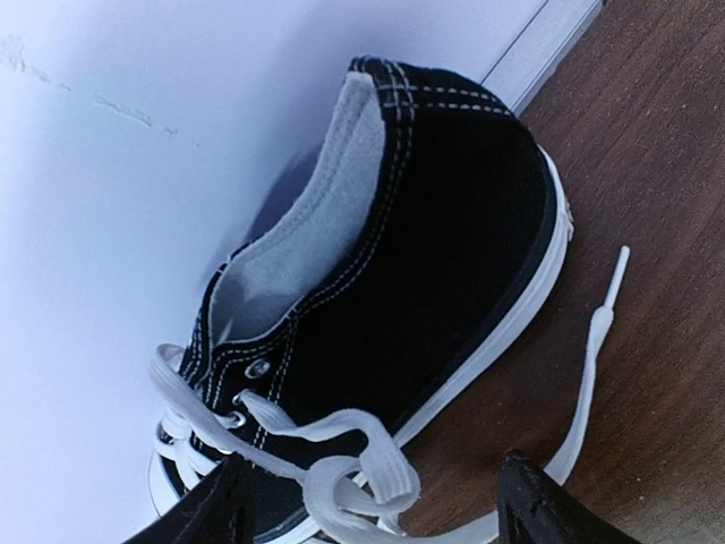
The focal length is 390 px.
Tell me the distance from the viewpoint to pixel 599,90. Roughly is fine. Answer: Approx. 10 cm
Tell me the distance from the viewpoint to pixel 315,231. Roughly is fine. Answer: Approx. 10 cm
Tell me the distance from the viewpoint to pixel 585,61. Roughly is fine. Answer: Approx. 11 cm
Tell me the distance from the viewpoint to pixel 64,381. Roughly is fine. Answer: Approx. 12 cm
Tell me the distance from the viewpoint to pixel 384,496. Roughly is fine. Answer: Approx. 9 cm
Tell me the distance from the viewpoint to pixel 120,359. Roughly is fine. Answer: Approx. 13 cm
